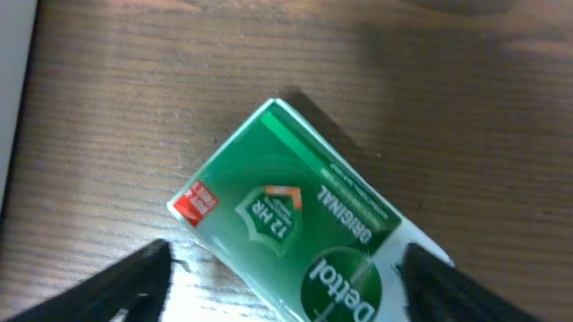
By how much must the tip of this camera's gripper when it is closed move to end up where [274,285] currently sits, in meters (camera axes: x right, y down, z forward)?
(-0.003, 0.006, -0.002)

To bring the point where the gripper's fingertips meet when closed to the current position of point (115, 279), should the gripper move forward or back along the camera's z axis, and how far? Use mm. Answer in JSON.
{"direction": "back", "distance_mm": 24}

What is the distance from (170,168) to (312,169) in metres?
0.067

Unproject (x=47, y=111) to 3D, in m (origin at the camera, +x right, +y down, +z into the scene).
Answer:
(-0.107, -0.022, 0.130)

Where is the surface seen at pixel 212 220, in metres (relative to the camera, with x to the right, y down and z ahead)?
(-0.023, 0.020, 0.095)

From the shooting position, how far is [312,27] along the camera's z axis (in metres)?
0.132

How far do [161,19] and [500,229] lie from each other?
0.580 feet

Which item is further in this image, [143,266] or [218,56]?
[218,56]

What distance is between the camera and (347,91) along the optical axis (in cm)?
12.9

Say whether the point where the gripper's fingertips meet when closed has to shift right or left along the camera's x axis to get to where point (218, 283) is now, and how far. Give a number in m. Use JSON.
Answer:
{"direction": "left", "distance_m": 0.028}

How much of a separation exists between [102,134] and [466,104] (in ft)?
0.533

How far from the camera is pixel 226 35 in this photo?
5.21 inches

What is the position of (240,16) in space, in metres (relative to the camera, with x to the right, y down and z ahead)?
(-0.020, -0.066, 0.133)

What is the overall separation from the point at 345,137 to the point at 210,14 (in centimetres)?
8.4

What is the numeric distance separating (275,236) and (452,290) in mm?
50

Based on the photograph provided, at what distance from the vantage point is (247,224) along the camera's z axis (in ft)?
0.311

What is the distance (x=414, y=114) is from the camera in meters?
0.128

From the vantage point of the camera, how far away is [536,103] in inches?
5.00

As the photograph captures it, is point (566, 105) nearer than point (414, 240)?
No

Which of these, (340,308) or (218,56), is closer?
(340,308)

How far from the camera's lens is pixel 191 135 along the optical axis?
5.07 inches

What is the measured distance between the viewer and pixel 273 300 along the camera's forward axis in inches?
3.69

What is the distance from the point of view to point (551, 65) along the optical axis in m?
0.128

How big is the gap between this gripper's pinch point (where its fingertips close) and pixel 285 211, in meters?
0.018
